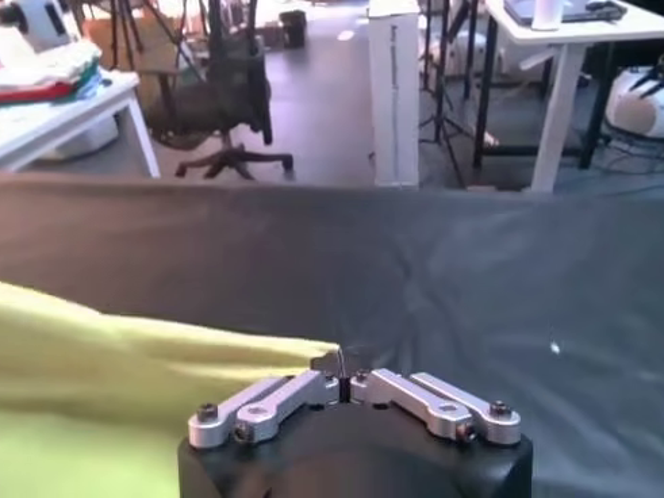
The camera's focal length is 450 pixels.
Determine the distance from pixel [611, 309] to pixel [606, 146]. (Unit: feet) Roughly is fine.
approx 8 feet

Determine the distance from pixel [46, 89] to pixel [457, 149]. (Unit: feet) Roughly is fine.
approx 6 feet

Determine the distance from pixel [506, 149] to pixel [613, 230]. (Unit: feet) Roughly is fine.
approx 6 feet

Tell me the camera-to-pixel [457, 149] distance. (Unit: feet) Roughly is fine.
Its depth is about 8 feet.

